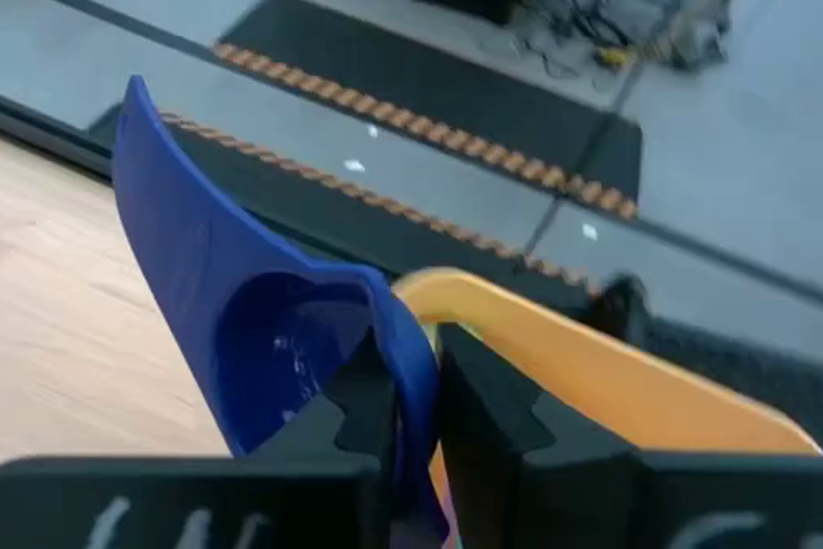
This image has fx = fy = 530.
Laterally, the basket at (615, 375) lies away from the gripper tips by 11 centimetres to the right.
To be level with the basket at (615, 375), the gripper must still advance 11 centimetres.
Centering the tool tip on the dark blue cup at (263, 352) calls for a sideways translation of 3 centimetres to the left.
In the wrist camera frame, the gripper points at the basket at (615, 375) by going down.
